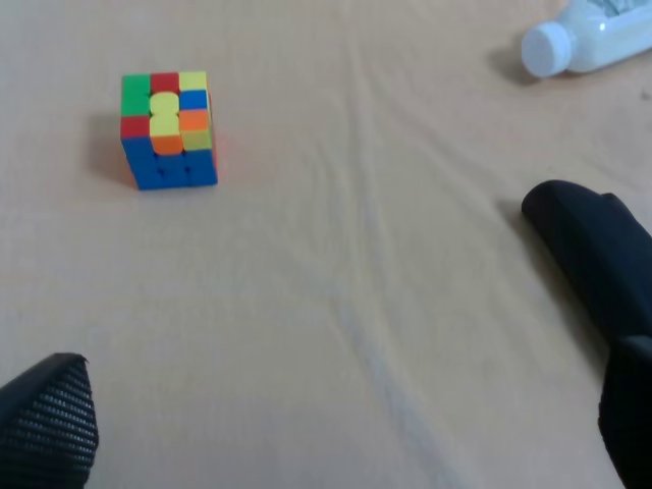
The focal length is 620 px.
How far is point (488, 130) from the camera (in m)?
0.49
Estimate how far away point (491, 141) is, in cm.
48.7
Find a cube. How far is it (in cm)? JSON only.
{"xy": [166, 124], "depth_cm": 40.5}
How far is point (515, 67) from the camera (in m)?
0.53
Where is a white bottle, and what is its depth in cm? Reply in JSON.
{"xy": [594, 35], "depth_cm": 49.6}
